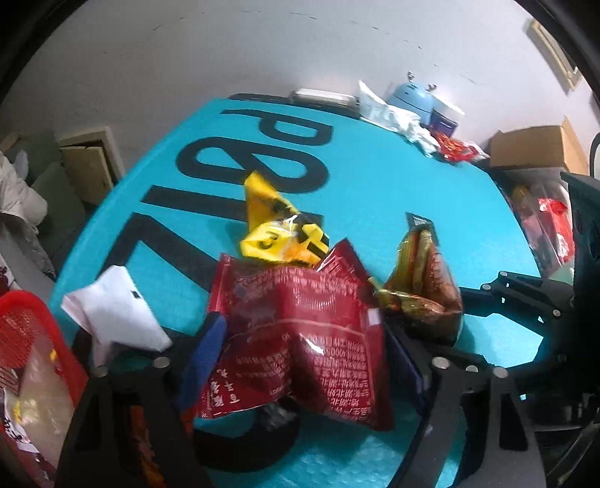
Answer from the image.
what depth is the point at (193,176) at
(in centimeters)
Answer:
Estimated at 20.5 cm.
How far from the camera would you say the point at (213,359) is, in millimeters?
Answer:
Its depth is about 88 mm.
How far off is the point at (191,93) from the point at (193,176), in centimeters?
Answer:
I'd say 37.6 cm.
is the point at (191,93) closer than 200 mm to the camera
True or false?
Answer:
False.
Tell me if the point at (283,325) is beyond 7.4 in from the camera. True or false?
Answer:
False.
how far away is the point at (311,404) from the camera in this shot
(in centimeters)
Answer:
Around 7.7 cm.
